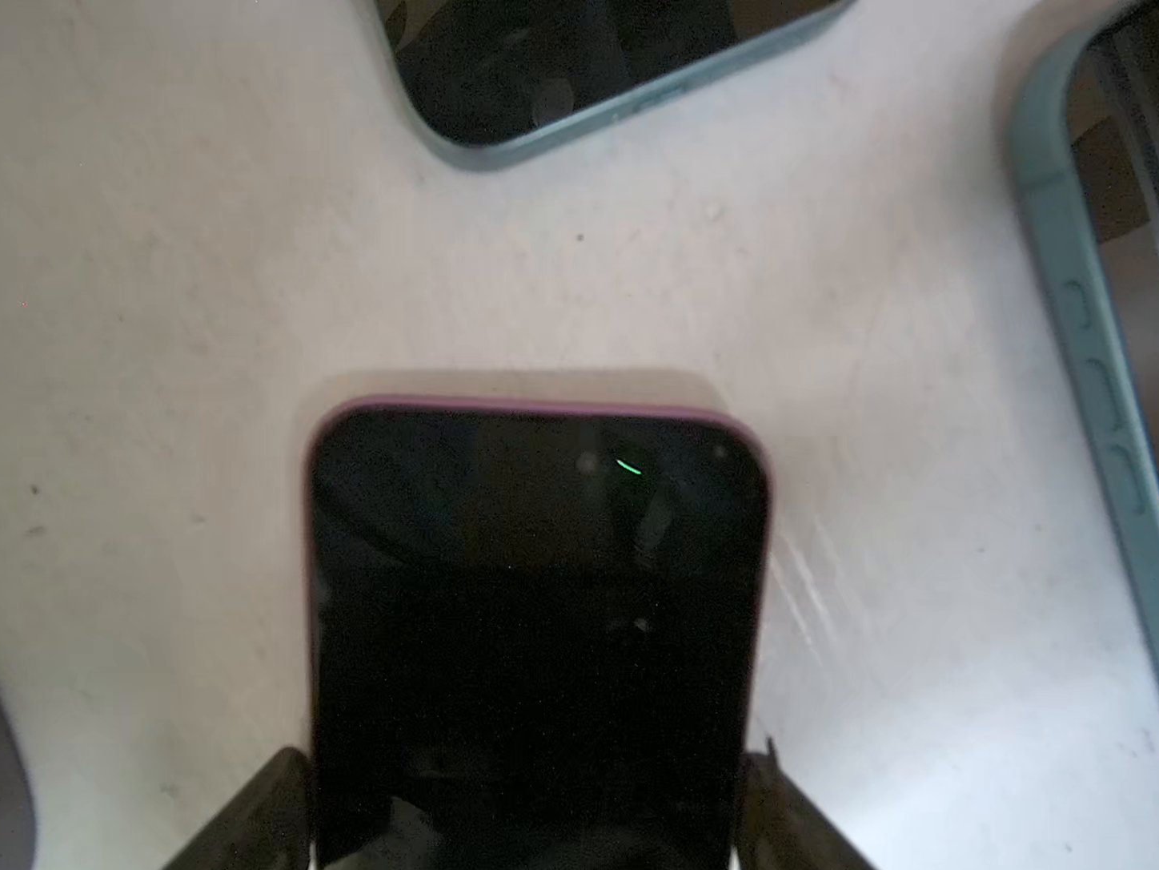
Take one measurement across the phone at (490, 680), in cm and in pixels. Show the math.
Physical span ≈ 7.1 cm
Endpoints: (313, 680), (749, 680)
Span in pixels = 749 - 313 = 436 px
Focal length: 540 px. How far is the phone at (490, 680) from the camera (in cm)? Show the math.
Depth = focal length * physical span / span in pixels = 540 * 7.1 / 436 = 8.8 cm
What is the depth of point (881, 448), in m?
0.090
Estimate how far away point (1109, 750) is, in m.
0.100
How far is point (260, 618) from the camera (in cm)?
9.4
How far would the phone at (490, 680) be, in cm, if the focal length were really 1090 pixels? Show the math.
Depth = focal length * physical span / span in pixels = 1090 * 7.1 / 436 = 17.8 cm
